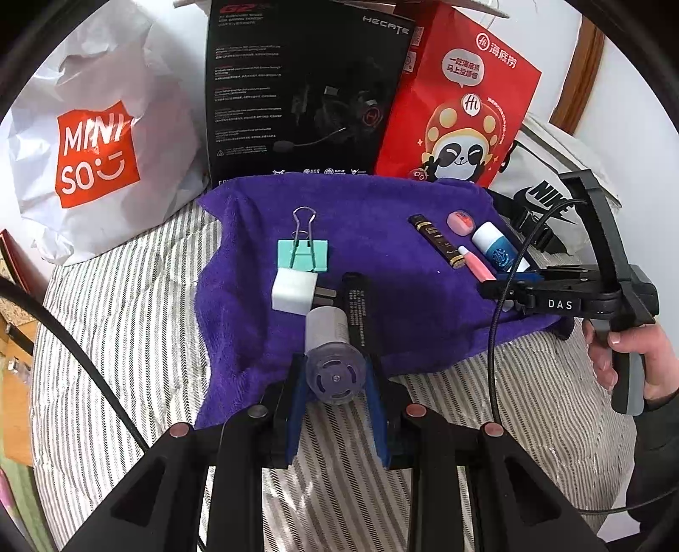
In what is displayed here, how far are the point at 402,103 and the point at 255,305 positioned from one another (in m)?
0.270

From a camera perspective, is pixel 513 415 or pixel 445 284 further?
pixel 445 284

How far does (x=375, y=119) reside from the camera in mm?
254

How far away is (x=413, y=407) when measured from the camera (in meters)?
0.076

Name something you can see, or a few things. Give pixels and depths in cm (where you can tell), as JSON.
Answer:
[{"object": "white cylinder", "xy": [326, 325], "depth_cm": 15.4}, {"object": "clear round-capped container", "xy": [335, 374]}, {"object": "white charger plug", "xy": [294, 291], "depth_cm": 17.5}, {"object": "teal binder clip", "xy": [304, 253], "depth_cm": 21.3}, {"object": "black bar", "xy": [357, 306], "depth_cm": 19.3}]

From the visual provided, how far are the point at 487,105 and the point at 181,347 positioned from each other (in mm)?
446

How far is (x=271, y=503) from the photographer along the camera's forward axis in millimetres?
119

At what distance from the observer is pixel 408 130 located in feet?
0.855

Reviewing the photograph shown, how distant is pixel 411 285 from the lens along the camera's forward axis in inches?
9.10

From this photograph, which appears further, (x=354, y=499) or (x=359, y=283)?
(x=359, y=283)

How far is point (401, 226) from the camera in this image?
0.280m

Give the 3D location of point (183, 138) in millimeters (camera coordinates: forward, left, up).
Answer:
(189, 149, 153)

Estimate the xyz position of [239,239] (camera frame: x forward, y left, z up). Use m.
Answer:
(0.193, 0.076, 0.043)

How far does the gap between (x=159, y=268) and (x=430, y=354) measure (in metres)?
0.242

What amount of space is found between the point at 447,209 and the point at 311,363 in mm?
286

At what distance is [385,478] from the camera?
0.138 meters

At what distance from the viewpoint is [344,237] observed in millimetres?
251

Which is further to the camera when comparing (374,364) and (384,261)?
(384,261)
